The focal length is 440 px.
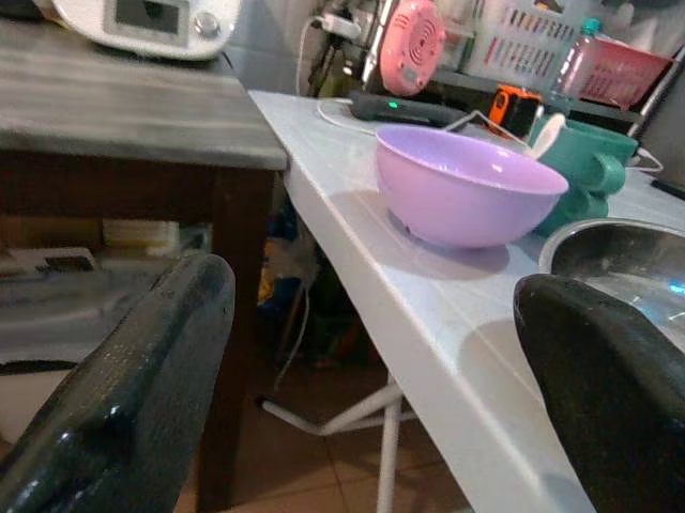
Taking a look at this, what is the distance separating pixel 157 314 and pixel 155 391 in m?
0.014

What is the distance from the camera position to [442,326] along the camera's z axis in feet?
0.784

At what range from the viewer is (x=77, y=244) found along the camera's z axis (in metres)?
0.882

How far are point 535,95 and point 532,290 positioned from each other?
825mm

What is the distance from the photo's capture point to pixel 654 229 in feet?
0.800

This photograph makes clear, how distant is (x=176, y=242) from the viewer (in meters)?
0.985

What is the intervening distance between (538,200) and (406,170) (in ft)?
0.283

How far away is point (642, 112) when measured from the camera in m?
0.997

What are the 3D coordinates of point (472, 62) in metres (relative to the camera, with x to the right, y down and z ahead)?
(0.242, -0.373, 0.835)

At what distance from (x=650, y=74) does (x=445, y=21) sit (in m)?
0.508

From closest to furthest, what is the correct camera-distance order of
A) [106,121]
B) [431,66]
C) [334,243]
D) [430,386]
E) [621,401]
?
[621,401]
[430,386]
[334,243]
[106,121]
[431,66]

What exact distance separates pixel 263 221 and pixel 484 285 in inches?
10.93

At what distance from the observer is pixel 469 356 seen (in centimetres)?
21.9

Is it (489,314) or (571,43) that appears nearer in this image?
(489,314)

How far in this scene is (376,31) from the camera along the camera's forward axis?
73.5 cm

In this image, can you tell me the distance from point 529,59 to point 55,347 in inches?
40.67

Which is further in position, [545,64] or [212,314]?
[545,64]

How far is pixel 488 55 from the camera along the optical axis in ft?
2.717

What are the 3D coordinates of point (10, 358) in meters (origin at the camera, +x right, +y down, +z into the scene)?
(-0.561, 0.171, 0.723)

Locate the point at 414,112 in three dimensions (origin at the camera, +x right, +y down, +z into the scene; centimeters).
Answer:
(10.8, -22.8, 69.0)

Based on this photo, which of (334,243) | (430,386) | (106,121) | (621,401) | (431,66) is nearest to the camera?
(621,401)

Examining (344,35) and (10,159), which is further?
(344,35)

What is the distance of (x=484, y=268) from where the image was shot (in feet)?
1.001
